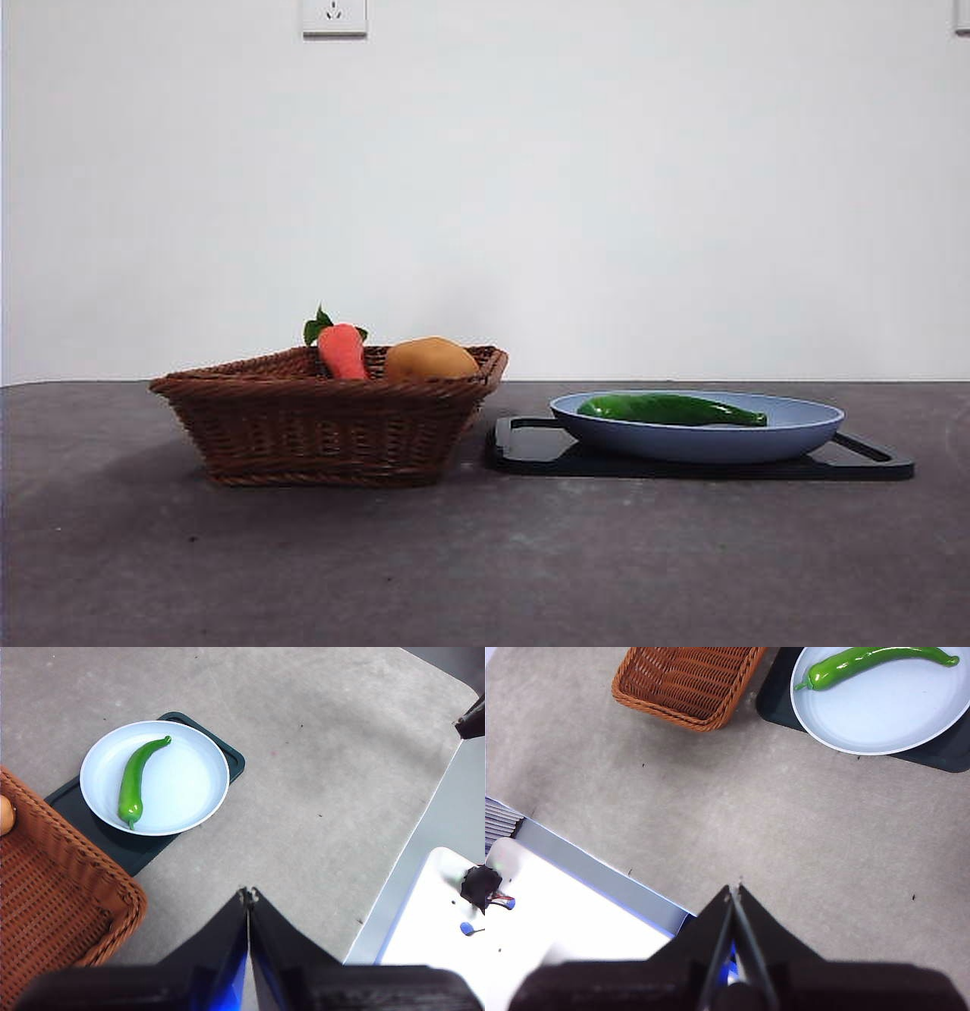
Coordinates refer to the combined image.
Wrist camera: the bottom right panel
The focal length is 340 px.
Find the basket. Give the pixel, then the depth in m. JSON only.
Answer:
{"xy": [685, 681], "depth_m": 0.502}

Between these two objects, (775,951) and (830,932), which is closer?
(775,951)

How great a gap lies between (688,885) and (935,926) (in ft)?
0.905

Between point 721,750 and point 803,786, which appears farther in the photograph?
point 721,750

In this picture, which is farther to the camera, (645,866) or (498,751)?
(498,751)

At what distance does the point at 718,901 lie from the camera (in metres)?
0.112

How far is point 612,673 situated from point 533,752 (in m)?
0.194

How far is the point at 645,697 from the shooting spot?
0.507 metres

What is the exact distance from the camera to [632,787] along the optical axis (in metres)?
0.506

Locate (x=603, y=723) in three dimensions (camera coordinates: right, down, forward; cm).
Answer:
(-21.2, -17.0, 55.7)

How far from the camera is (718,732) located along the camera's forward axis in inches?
18.72

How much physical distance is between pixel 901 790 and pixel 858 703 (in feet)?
0.385

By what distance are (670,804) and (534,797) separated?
260 mm

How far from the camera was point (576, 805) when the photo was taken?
0.535m

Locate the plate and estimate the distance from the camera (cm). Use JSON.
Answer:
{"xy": [895, 715], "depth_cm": 39.0}

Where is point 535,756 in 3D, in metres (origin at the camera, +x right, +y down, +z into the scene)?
(-0.342, -0.123, 0.593)

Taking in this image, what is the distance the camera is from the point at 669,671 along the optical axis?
1.697ft

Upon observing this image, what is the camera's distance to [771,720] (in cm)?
45.0

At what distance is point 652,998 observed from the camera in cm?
5.3
